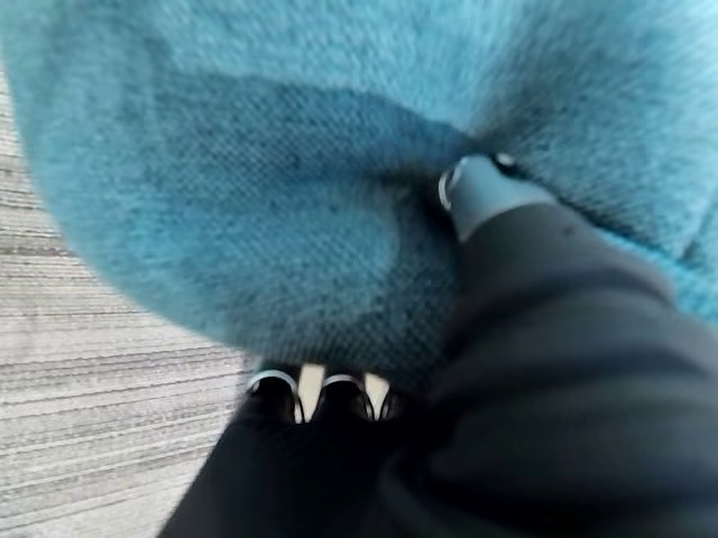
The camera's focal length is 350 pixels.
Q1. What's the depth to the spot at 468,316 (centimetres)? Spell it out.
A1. seven centimetres

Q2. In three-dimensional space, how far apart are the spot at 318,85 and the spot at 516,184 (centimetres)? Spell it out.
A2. five centimetres

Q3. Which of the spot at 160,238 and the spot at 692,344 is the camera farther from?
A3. the spot at 160,238

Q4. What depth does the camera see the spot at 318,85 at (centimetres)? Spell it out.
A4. eight centimetres

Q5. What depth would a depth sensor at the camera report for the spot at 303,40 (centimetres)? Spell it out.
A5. eight centimetres

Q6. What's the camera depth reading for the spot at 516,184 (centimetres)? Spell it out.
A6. eight centimetres

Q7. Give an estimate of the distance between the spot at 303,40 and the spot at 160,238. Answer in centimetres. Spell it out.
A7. six centimetres

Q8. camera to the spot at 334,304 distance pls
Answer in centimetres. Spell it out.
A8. eight centimetres

